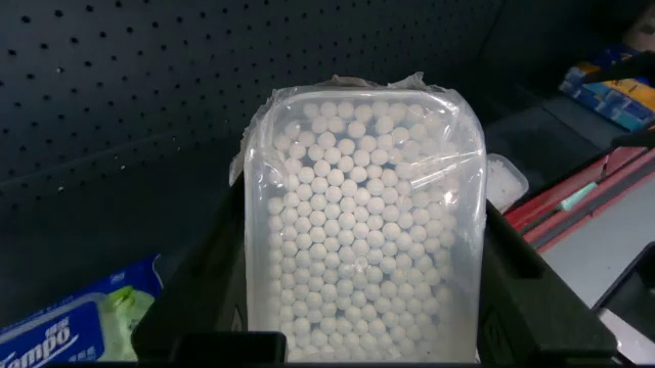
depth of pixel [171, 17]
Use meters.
0.356m
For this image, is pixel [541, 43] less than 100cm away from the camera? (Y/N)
Y
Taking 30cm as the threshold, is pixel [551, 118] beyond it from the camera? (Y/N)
Y
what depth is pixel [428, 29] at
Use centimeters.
56.3cm
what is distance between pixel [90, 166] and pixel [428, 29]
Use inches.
21.8in
